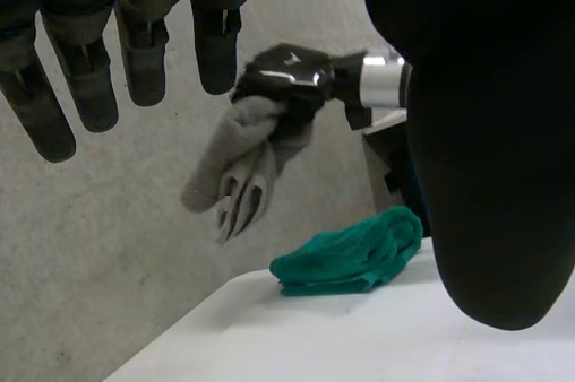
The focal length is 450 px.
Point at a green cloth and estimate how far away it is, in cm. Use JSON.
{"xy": [349, 255], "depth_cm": 63.0}
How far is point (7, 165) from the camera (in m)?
0.687
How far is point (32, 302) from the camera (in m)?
0.681
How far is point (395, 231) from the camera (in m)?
0.662
